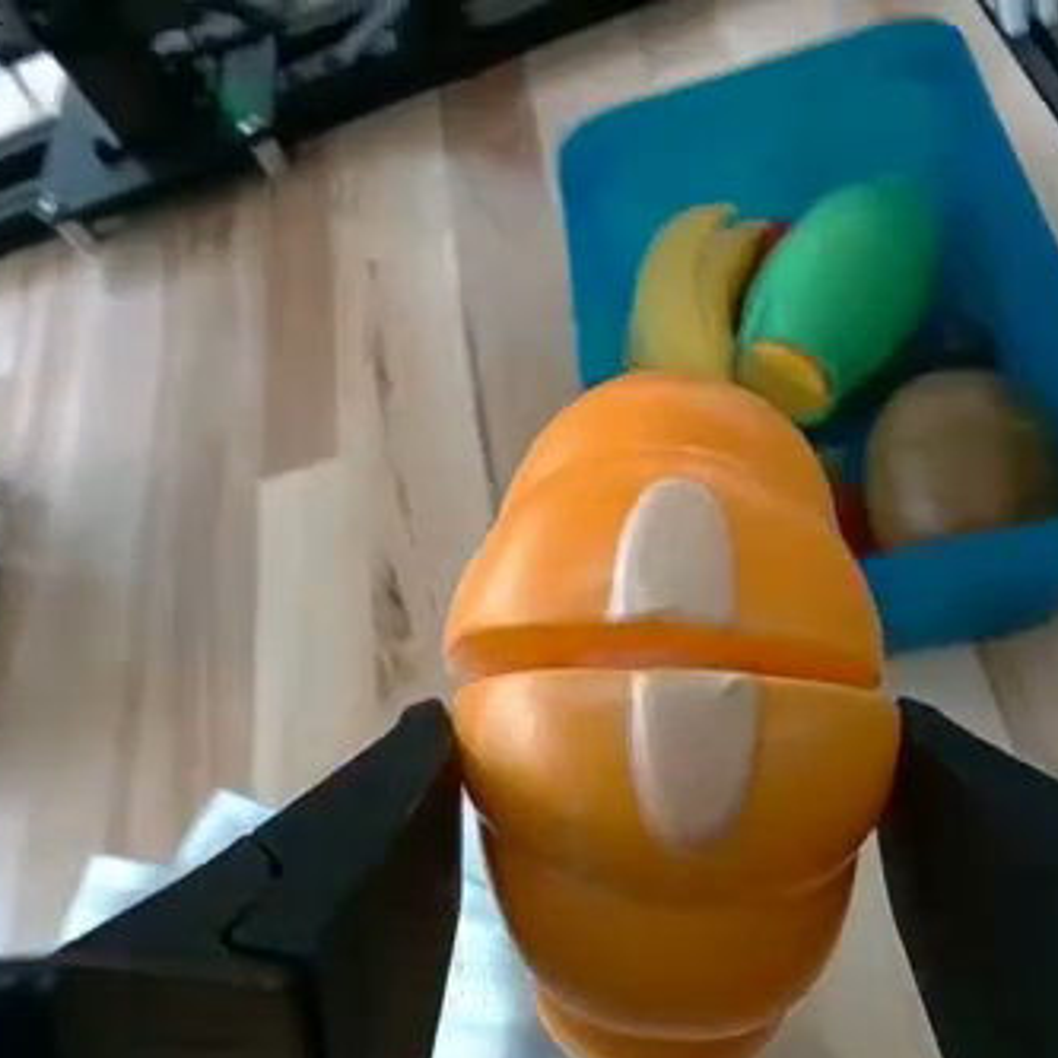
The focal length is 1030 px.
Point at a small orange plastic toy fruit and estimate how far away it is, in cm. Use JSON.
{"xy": [675, 719], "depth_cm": 8.6}
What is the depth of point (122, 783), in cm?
34.2
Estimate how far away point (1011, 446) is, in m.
0.26
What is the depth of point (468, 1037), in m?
0.24
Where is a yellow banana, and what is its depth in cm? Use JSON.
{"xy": [703, 252], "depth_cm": 34.0}
